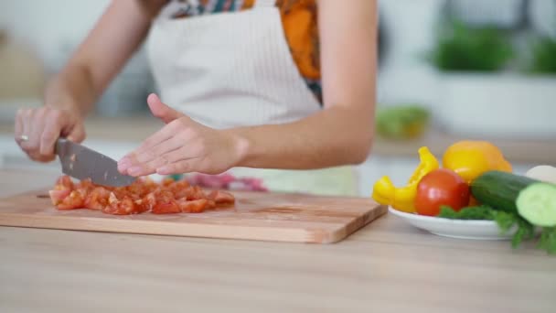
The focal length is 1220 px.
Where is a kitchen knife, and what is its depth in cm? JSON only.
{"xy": [90, 165], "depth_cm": 179.9}
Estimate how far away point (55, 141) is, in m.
1.896
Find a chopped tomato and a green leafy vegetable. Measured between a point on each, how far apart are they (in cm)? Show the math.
Chopped tomato: pixel (136, 196), depth ~ 171.1 cm
Green leafy vegetable: pixel (497, 218), depth ~ 147.3 cm
Difference across the image ~ 46.3 cm
Depth difference = 171.1 - 147.3 = 23.8 cm
Straight-line distance = sqrt(difference across the image**2 + depth difference**2) = sqrt(46.3**2 + 23.8**2) = 52.1 cm
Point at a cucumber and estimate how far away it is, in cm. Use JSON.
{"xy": [499, 189], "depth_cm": 149.1}
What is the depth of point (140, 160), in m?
1.632
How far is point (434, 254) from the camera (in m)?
1.482
